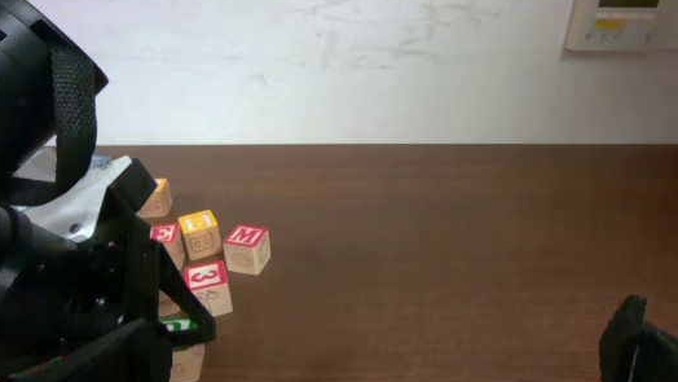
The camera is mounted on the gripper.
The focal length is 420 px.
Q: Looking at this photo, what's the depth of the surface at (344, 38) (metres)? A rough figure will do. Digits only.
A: 0.56
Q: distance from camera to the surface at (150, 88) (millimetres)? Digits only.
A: 592
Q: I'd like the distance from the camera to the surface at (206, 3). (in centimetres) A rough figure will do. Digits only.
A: 54
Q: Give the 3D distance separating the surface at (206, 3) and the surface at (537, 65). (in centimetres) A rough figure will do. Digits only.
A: 46
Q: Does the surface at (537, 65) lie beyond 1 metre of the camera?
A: no
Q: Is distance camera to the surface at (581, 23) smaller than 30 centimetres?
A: no
